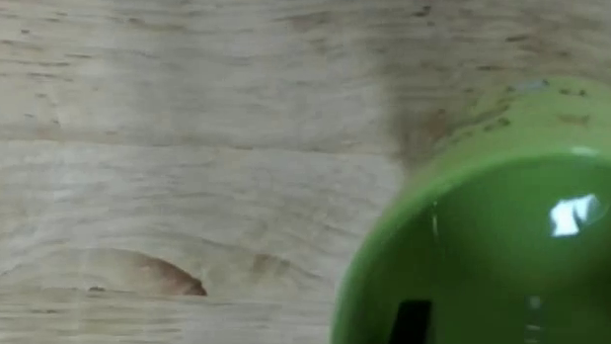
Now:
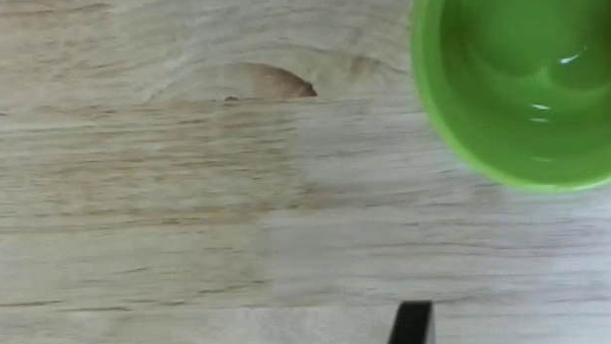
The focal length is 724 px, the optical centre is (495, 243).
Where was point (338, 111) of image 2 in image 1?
[234, 315]
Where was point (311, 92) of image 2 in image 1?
[200, 290]
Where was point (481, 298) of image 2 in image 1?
out of view
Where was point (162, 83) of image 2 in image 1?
[7, 263]
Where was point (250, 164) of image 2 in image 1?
out of view
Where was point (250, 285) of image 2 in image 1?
out of view
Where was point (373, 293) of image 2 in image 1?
out of view
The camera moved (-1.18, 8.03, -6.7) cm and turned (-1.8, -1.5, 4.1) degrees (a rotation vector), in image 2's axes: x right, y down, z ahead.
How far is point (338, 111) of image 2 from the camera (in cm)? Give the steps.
Same point in image 1: (234, 315)
Lens distortion: small
Corrected for the turn = (234, 315) rotated by (1.8, 1.5, -4.1) degrees = (261, 309)
Shift in y = 309 − 111 = 198 px
Pixels from centre = 309 − 243 = 66 px
Depth = (focal length × move down − pixels from centre × move ahead) ÷ shift = (724 × 8.03 − 66 × (-6.7)) ÷ 198 = (5813.72 − (-442.2)) ÷ 198 = 6255.92 ÷ 198 = 31.6 cm
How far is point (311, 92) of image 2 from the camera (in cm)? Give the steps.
Same point in image 1: (200, 290)
Lens distortion: small
Corrected for the turn = (200, 290) rotated by (1.8, 1.5, -4.1) degrees = (226, 287)
Shift in y = 287 − 92 = 195 px
Pixels from centre = 287 − 243 = 44 px
Depth = (focal length × move down − pixels from centre × move ahead) ÷ shift = (724 × 8.03 − 44 × (-6.7)) ÷ 195 = (5813.72 − (-294.8)) ÷ 195 = 6108.52 ÷ 195 = 31.3 cm
